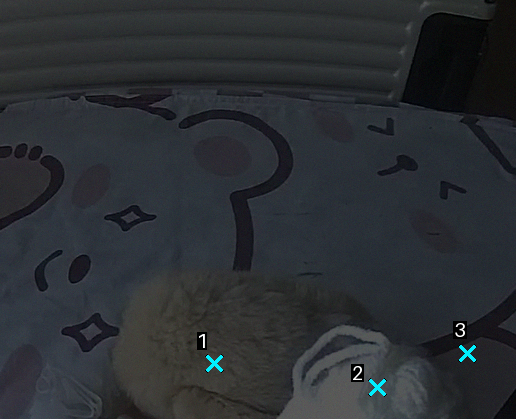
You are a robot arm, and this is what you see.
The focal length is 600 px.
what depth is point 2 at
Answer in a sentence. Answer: Looking through the camera, point 2 is about 0.13 m away.
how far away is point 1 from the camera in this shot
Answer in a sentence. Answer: The distance from the camera to point 1 is 0.27 m.
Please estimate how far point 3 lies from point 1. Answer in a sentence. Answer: From point 3 to point 1 it is 0.18 m.
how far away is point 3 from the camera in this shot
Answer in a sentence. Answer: The camera sees point 3 at a depth of 0.35 m.
